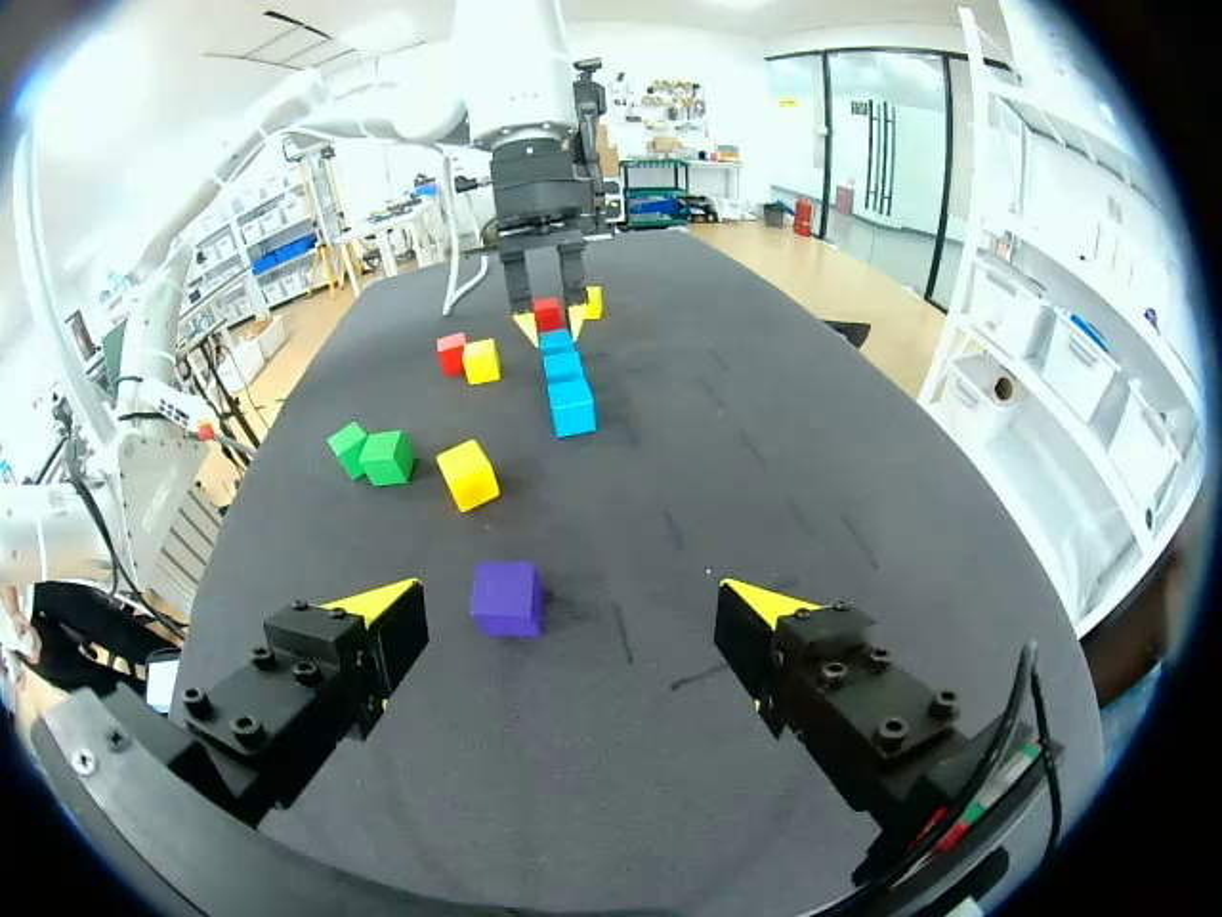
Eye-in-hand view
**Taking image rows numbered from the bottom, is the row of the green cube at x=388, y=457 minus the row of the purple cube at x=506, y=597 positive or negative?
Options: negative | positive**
positive

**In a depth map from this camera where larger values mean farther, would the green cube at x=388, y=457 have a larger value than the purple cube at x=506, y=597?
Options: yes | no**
yes

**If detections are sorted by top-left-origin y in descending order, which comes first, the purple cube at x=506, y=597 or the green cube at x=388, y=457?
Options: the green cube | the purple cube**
the purple cube

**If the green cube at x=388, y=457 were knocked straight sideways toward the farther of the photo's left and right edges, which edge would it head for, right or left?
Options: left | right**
right

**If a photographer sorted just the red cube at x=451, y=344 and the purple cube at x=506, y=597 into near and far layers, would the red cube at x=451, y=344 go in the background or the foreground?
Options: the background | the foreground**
the background

